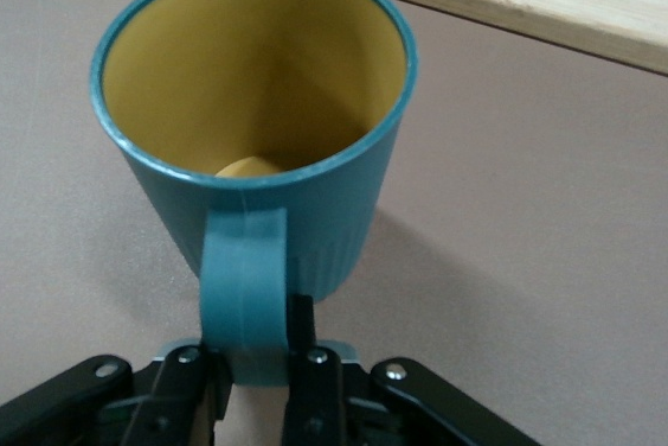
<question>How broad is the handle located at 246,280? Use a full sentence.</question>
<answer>Side to side, the width of the handle located at 246,280 is about 17 millimetres.</answer>
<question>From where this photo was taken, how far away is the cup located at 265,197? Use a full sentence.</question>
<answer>From the lens, the cup located at 265,197 is about 95 millimetres away.</answer>
